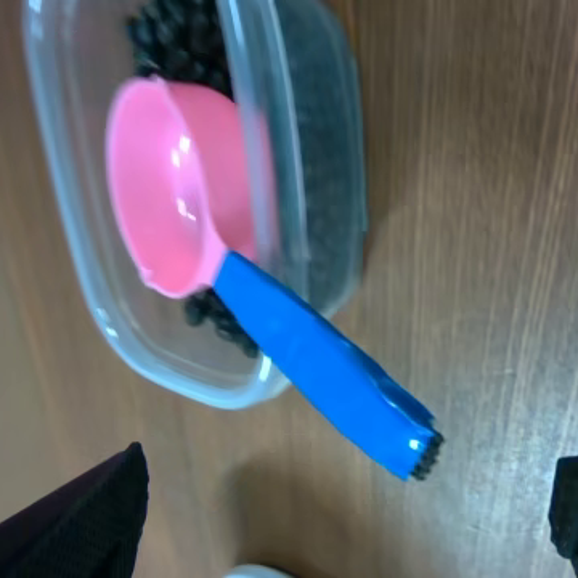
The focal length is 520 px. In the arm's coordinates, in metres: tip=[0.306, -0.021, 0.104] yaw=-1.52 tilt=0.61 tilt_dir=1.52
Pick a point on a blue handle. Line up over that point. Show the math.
Blue handle: pixel (379, 416)
Going straight down, the gripper lands at: (546, 290)
Gap right in the image ≈ -0.012 m
Gap up in the image ≈ -0.007 m
Image right, in the arm's axes = (cos(yaw), sin(yaw)) = (cos(-1.52), sin(-1.52)) = (0.051, -0.999)
Image up, in the arm's axes = (-sin(yaw), cos(yaw)) = (0.999, 0.051)
Move = gap right × image right + gap up × image up = -0.012 × (0.051, -0.999) + (-0.007) × (0.999, 0.051) = (-0.008, 0.012) m
New position = tip + move = (0.306, -0.021) + (-0.008, 0.012) = (0.298, -0.009) m
Length of the move = √((-0.008)² + 0.012²) = 0.014 m
Lined up before the move (within 0.02 m)? 0.014 < 0.02, so yes
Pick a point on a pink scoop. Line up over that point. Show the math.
Pink scoop: pixel (190, 130)
Going straight down, the gripper lands at: (546, 290)
Gap right in the image ≈ -0.098 m
Gap up in the image ≈ 0.053 m
Image right, in the arm's axes = (cos(yaw), sin(yaw)) = (cos(-1.52), sin(-1.52)) = (0.051, -0.999)
Image up, in the arm's axes = (-sin(yaw), cos(yaw)) = (0.999, 0.051)
Move = gap right × image right + gap up × image up = -0.098 × (0.051, -0.999) + 0.053 × (0.999, 0.051) = (0.048, 0.101) m
New position = tip + move = (0.306, -0.021) + (0.048, 0.101) = (0.354, 0.080) m
Length of the move = √(0.048² + 0.101²) = 0.112 m
Lined up before the move (within 0.02 m)? 0.112 ≥ 0.02, so no
